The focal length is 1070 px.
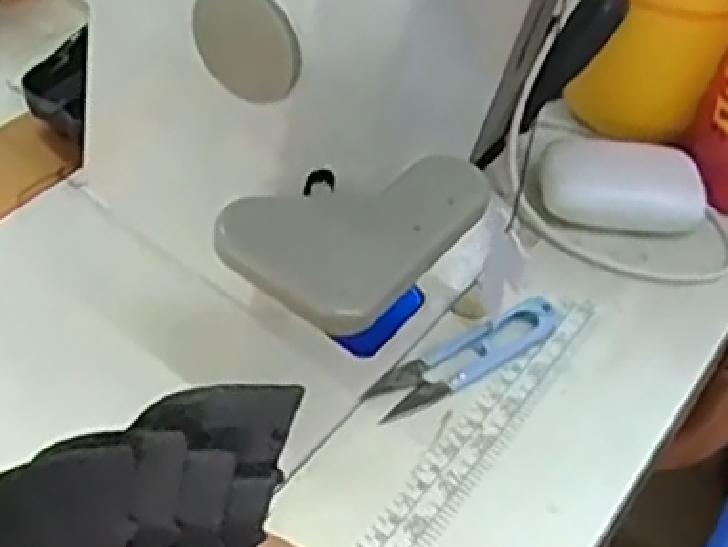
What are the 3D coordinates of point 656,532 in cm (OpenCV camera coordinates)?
(33.5, 29.6, 124.2)

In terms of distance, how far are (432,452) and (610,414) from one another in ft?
0.265

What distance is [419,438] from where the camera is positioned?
447 mm

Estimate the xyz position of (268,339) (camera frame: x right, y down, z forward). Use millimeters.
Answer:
(-41, 28, 461)

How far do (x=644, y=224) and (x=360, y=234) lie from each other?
0.205 m

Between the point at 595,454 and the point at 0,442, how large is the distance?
0.237 meters

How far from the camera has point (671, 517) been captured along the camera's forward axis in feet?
4.105

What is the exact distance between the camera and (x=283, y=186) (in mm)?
421

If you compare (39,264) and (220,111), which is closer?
(220,111)

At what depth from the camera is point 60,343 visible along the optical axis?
433 mm

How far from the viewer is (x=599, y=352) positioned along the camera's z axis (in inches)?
19.19

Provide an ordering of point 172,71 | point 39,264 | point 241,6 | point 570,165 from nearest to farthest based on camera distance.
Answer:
point 241,6, point 172,71, point 39,264, point 570,165

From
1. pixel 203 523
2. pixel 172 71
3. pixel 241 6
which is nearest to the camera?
pixel 203 523

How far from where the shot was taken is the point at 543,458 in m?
0.446

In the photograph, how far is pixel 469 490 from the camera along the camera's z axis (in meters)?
0.430

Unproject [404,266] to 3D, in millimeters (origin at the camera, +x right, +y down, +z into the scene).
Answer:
(14, -2, 386)

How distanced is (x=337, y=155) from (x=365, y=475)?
0.128 m

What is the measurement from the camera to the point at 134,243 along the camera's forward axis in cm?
47.7

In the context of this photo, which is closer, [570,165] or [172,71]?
[172,71]

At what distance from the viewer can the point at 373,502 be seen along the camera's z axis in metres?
0.422

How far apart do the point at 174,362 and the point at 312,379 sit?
60mm

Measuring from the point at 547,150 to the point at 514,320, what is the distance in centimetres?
10.6

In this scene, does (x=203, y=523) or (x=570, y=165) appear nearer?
(x=203, y=523)
